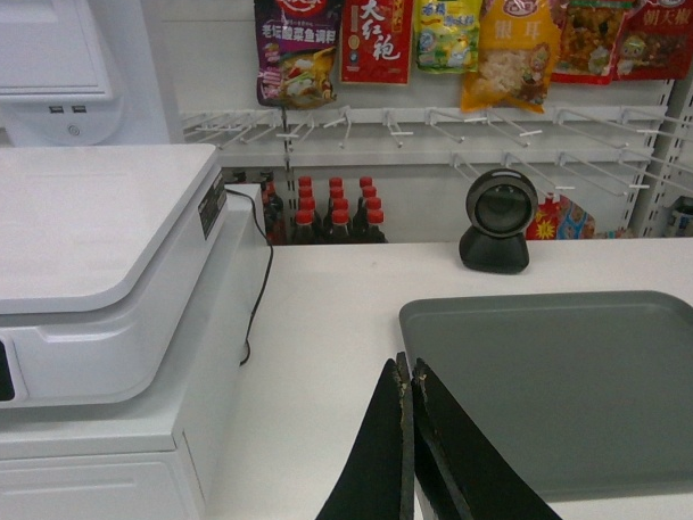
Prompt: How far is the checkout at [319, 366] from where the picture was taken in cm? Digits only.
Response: 47.1

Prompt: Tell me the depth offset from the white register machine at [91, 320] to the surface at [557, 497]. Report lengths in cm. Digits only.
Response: 8.7

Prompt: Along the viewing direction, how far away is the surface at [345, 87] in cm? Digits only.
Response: 100.6

